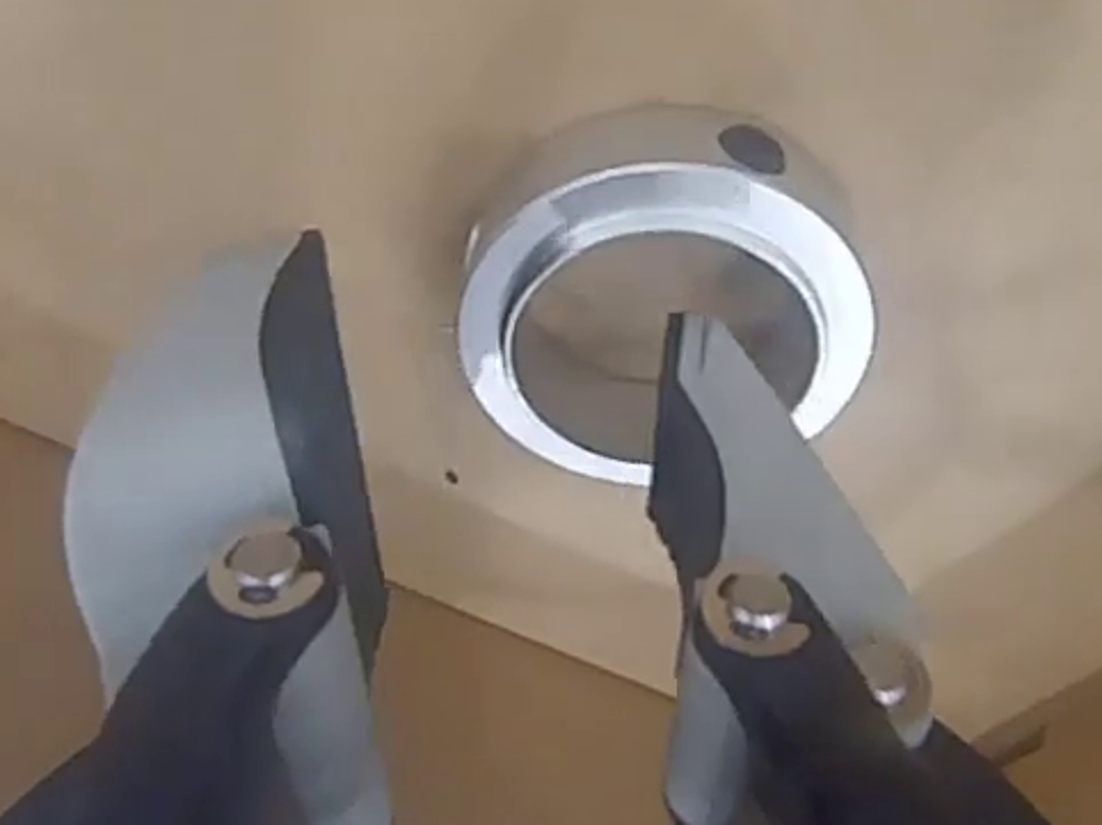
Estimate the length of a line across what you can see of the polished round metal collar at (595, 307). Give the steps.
True size ≈ 4.7 cm
Edges: (460, 347), (848, 234)
Apparent size = √((848 - 460)² + (347 - 234)²) = 404 px
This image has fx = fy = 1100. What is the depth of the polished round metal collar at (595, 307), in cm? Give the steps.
Depth = focal length × true size / apparent size = 1100 × 4.7 / 404 = 12.8 cm
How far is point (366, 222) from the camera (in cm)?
13.9
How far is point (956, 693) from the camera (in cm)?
19.3
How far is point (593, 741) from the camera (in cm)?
18.7
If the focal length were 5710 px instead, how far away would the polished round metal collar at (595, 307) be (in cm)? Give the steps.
Depth = focal length × true size / apparent size = 5710 × 4.7 / 404 = 66.4 cm
